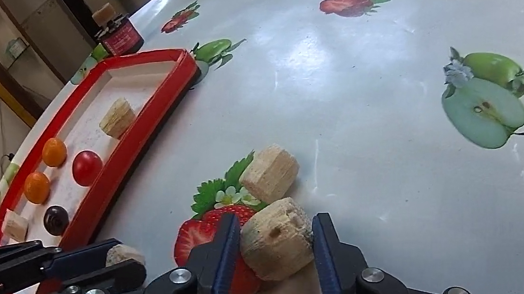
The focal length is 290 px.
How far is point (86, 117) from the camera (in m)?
0.327
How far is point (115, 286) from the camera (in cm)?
13.2
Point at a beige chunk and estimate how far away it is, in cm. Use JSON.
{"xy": [278, 237], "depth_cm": 11.8}
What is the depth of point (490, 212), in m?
0.114
